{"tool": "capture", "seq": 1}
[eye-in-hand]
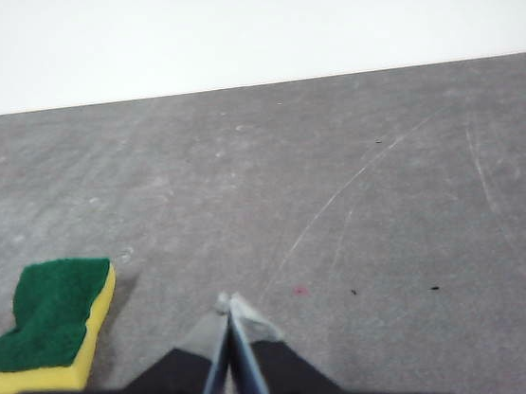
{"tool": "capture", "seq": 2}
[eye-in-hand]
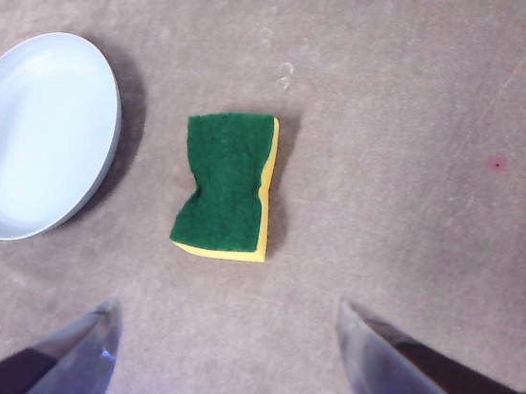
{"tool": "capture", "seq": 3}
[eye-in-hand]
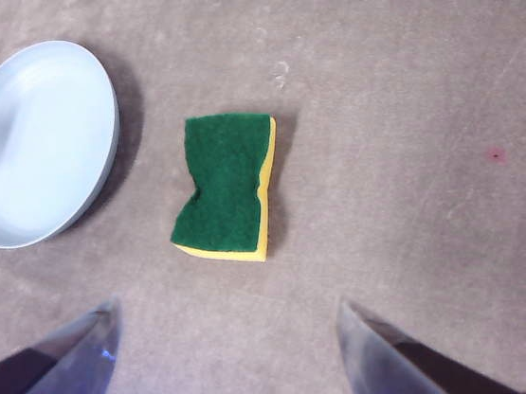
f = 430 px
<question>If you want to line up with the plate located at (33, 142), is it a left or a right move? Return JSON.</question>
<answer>{"estimate": "left"}</answer>
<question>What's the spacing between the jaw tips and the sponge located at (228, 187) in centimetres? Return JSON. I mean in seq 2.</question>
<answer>{"estimate_cm": 17.2}</answer>
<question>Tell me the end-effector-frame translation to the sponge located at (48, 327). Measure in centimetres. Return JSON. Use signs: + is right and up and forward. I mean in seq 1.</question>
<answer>{"right_cm": -11.4, "up_cm": -8.4, "forward_cm": 11.3}</answer>
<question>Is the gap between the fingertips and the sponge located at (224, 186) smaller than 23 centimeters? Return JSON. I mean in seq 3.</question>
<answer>{"estimate": true}</answer>
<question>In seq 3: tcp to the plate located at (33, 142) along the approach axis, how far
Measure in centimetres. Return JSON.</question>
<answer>{"estimate_cm": 31.2}</answer>
